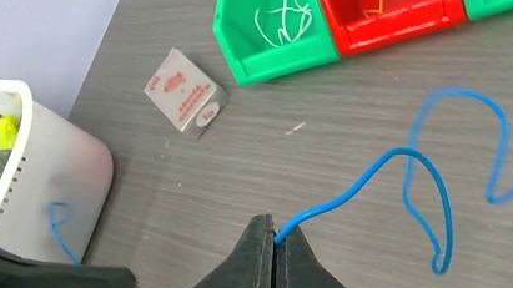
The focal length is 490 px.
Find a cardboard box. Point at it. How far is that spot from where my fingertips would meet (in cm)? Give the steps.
Where the fingertips would meet: pixel (274, 233), depth ≈ 14.9 cm
Cardboard box: pixel (180, 90), depth ≈ 58.0 cm
Forward = object depth - fingertip depth = 58.0 - 14.9 = 43.1 cm
Right of the fingertips ≈ -12.0 cm
Down from the fingertips ≈ -11.7 cm
Distance = √(forward² + right² + down²) = √(43.1² + (-12.0)² + (-11.7)²) = 46.2 cm
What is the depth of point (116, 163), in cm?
64.3
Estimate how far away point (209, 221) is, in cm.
52.4
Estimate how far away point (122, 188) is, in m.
0.619
